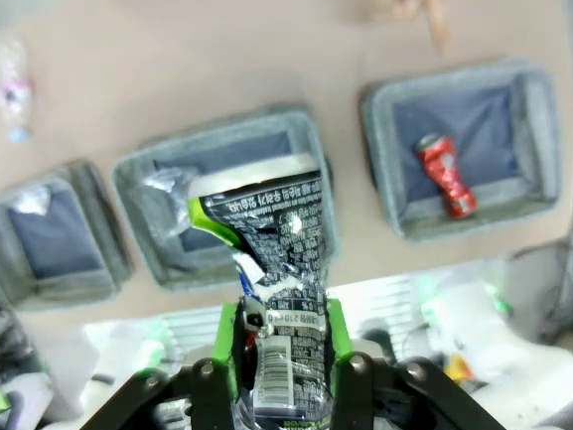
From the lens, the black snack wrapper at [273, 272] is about 124 mm away.
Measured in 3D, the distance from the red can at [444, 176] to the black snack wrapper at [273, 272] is 435 mm.
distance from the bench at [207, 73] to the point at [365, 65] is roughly 226 mm
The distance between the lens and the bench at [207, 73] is 485 mm.
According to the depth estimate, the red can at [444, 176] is 485 mm from the camera.
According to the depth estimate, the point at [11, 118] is 458 mm from the camera.
